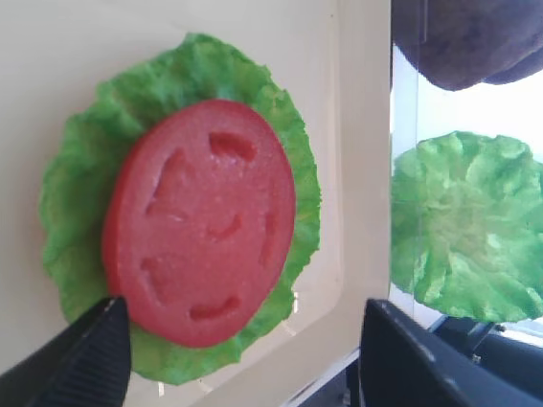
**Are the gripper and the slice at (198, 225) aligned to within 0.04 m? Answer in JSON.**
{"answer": true}

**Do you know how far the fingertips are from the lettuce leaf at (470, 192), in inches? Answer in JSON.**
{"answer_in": 8.0}

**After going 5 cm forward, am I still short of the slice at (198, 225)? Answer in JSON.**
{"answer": false}

